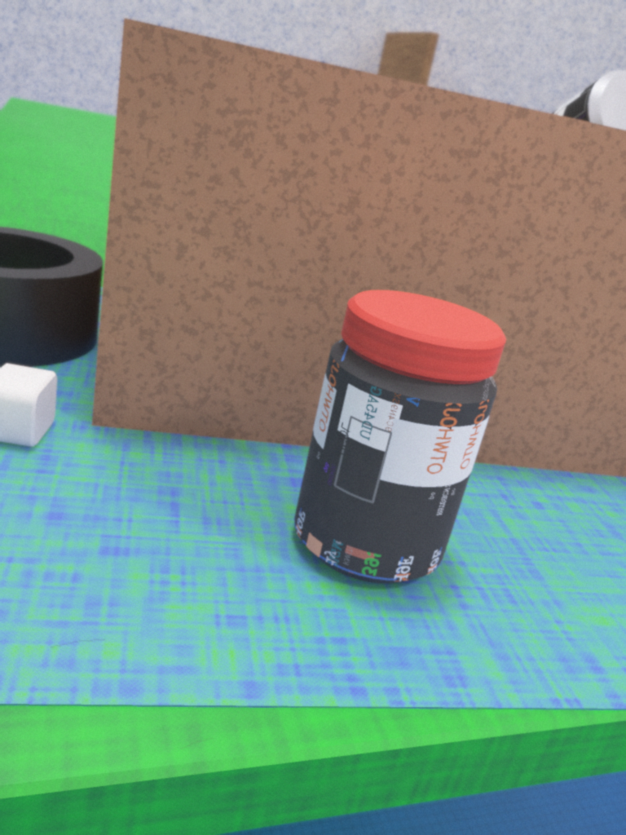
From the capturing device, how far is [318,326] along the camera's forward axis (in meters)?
0.337

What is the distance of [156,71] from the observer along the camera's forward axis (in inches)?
11.05

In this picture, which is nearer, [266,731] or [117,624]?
[266,731]

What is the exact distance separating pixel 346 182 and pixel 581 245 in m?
0.117

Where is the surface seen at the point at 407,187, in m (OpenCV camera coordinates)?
(0.041, -0.100, 0.316)

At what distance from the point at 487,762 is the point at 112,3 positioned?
11.600 feet

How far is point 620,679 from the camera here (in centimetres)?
24.9

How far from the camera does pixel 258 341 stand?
335 millimetres

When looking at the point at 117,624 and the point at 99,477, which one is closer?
the point at 117,624

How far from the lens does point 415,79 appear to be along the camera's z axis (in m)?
2.973

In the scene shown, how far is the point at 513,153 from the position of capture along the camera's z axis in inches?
12.50

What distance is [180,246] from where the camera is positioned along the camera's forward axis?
31.1cm

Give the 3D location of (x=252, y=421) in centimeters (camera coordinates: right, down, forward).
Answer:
(-2.9, 0.2, 35.3)

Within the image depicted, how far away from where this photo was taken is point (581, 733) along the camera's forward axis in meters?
0.231

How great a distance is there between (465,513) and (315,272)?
12.8 cm

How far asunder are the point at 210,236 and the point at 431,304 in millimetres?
104

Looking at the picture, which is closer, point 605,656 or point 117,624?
point 117,624

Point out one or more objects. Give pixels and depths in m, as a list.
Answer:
- jar (396,435): 0.240 m
